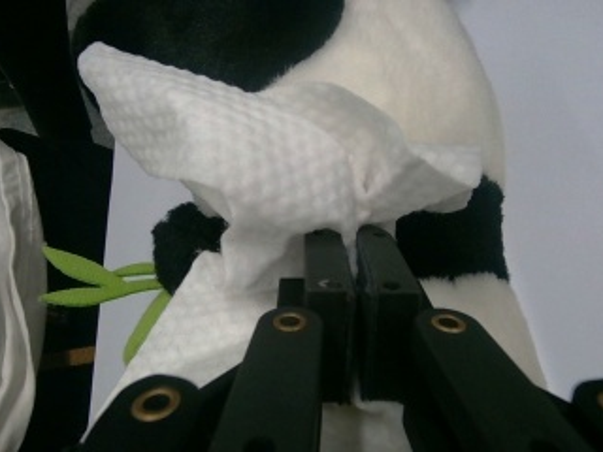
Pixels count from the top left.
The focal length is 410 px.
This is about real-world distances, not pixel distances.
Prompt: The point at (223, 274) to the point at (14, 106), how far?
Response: 1.402 m

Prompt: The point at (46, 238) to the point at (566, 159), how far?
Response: 0.382 m

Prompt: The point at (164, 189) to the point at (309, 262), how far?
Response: 0.195 m

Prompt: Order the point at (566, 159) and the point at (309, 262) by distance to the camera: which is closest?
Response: the point at (309, 262)

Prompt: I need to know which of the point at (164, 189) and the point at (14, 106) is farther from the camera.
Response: the point at (14, 106)

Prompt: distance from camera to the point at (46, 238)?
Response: 0.319 m

